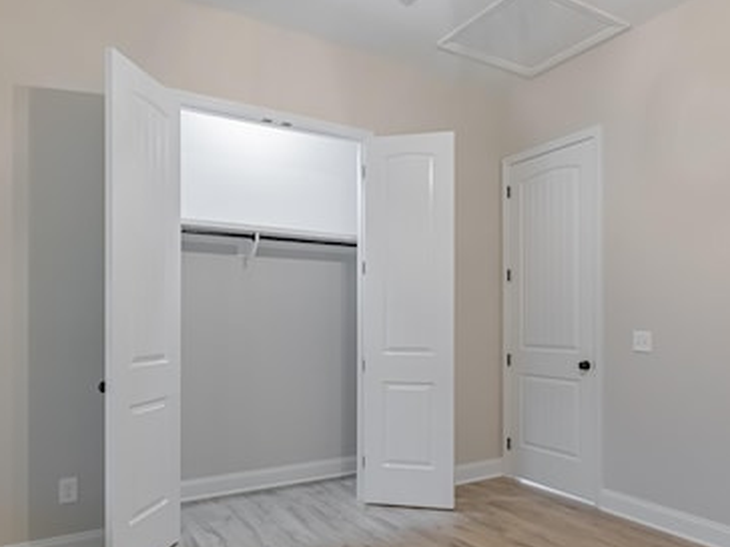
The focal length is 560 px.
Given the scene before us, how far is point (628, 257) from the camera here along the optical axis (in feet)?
10.9

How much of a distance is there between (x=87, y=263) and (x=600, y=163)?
3.03 metres

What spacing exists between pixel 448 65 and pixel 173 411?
2912 mm

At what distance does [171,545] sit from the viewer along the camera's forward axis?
9.65 ft

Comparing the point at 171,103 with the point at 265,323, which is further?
the point at 265,323

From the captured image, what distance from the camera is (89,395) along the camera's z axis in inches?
115

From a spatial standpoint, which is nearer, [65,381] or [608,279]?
[65,381]

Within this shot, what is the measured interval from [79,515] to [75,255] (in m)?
1.31

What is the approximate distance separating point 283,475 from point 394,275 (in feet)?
5.60

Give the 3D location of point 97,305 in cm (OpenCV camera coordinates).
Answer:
(-134, 18, 298)

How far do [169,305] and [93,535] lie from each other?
4.01ft

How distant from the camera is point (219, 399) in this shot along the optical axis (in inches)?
155

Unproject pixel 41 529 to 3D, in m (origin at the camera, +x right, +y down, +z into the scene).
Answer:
(-1.55, 1.26, 2.77)

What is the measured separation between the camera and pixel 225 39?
11.5 ft

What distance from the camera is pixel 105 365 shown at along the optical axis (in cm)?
275

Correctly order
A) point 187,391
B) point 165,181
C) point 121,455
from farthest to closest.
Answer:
point 187,391, point 165,181, point 121,455

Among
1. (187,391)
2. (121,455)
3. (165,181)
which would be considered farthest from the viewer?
(187,391)

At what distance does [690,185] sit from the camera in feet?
9.85

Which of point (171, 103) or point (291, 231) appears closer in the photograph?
point (171, 103)

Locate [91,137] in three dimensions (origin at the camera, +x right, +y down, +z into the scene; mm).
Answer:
(-1361, -669, 3052)

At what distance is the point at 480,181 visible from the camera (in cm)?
427

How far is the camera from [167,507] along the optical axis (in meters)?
2.92

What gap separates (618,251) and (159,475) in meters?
2.92
